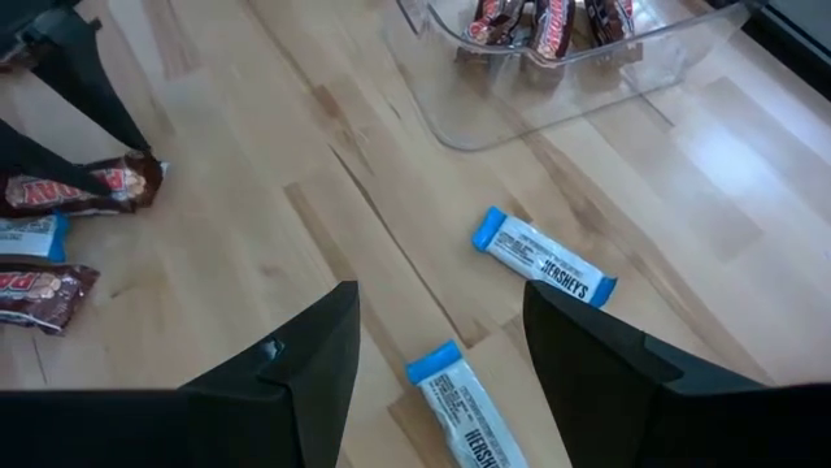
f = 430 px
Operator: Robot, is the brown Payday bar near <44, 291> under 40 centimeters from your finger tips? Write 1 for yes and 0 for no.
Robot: 1
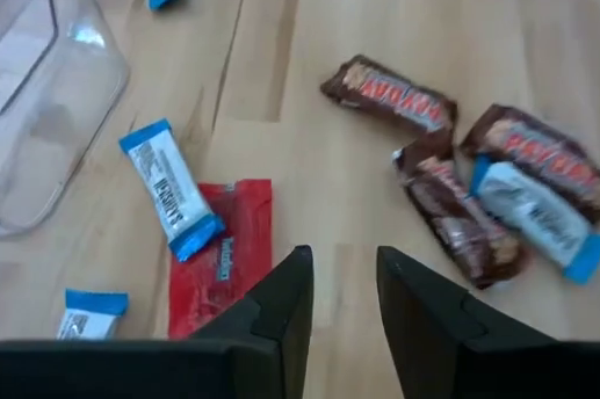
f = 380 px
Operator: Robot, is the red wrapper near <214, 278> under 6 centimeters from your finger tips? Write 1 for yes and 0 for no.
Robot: 0
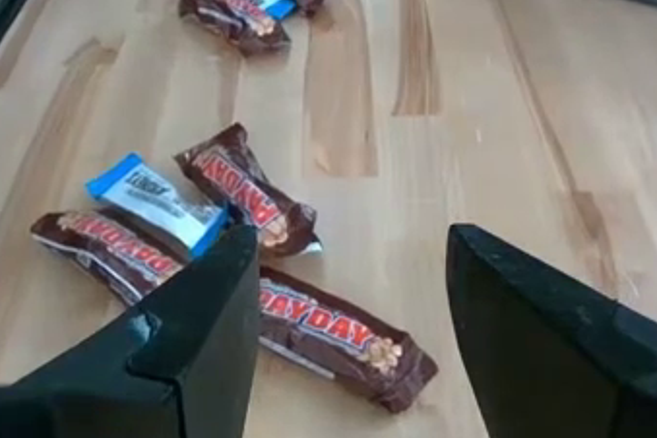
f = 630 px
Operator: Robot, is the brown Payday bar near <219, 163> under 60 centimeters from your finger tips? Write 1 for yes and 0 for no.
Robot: 1
